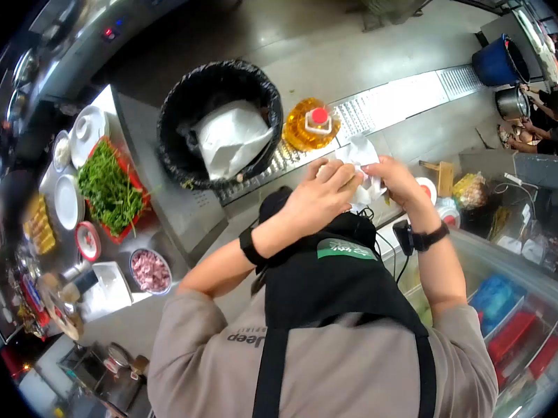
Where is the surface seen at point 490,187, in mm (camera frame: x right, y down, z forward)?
(1669, -177, 1063)

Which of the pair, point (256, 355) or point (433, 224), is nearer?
point (256, 355)

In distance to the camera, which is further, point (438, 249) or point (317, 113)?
point (317, 113)

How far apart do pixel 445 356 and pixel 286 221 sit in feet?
0.987

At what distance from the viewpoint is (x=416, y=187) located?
0.292 metres

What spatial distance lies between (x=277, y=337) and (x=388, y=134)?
63.83 inches

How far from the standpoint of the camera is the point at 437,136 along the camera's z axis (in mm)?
1387

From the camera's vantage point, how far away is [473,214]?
1.053 m

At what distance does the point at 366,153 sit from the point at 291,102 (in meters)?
1.189

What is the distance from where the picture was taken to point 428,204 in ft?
0.959

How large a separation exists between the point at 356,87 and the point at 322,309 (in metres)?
1.584

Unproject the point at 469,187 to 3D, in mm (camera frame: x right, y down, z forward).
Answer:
(1443, -165, 1147)

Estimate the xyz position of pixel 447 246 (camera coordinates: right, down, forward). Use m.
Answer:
(0.295, 0.068, 0.288)

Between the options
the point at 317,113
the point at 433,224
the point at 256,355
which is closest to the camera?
the point at 256,355

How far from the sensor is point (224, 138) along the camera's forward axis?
0.851 meters

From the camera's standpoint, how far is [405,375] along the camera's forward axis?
137mm

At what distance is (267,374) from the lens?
0.520ft

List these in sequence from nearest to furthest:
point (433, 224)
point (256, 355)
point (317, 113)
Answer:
point (256, 355) → point (433, 224) → point (317, 113)

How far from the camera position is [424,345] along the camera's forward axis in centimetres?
17.0

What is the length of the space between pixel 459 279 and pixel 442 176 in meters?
1.276

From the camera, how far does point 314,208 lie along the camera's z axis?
0.319 m

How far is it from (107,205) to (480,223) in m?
2.073
